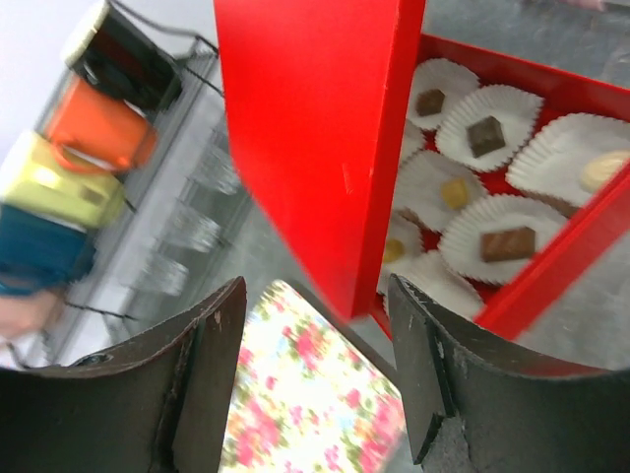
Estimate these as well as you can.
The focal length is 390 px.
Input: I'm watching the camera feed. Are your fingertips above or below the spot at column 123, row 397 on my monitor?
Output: In the 2D image, the fingertips are above the spot at column 123, row 397.
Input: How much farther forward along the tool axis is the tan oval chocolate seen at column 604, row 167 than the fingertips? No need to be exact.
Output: About 4 inches along the axis.
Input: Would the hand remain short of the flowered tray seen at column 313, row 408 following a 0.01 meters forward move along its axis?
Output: Yep
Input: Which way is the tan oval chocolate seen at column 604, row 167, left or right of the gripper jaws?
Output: It's right for the tan oval chocolate seen at column 604, row 167.
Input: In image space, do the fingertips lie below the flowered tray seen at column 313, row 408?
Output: Nope.
